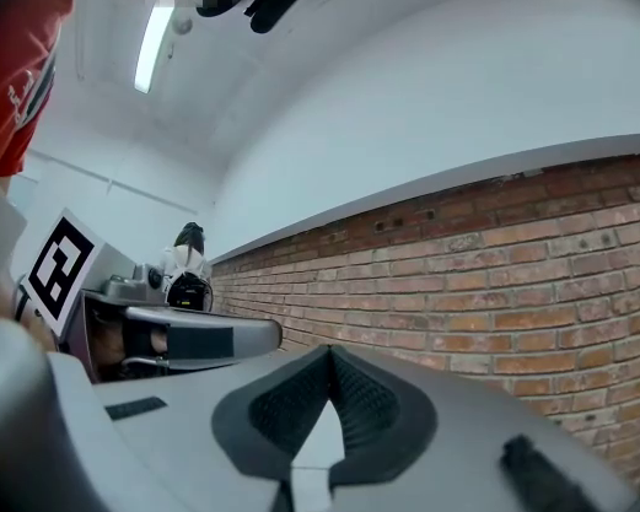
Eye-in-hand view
Checking: how far is point (472, 230) from my camera right now (centimetres)? 47
distance from camera to point (456, 244) (centimetres)? 50
Need depth of point (338, 166) from the camera. Give it in centimetres. 78
How far does the camera sit from point (450, 139) (centimetres)? 45
Of point (237, 332) and point (412, 302), is the latter farther from the camera? Yes or no? yes
